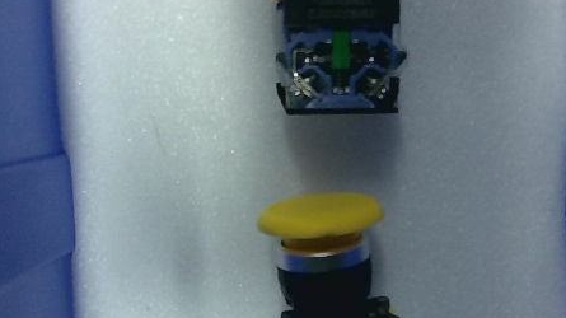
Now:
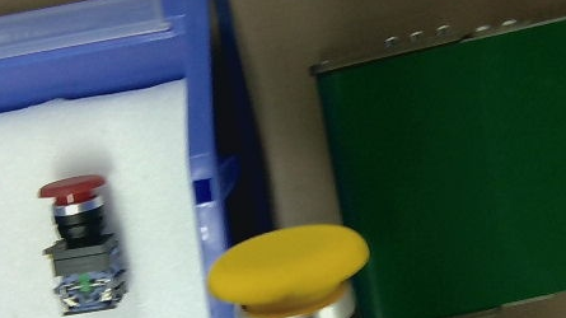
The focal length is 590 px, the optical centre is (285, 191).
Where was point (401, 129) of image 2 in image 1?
out of view
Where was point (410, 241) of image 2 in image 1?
out of view
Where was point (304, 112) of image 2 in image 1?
out of view
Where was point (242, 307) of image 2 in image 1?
moved
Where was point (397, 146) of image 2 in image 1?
out of view
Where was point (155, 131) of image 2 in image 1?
out of view
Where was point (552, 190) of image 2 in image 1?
out of view
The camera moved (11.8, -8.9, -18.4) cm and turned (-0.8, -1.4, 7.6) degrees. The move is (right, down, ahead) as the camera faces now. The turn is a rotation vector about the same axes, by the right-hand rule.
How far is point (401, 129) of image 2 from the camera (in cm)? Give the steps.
In image 1: out of view, so can't triangulate
Estimated depth ≈ 32.7 cm
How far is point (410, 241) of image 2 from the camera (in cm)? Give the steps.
In image 1: out of view, so can't triangulate
Estimated depth ≈ 33.5 cm
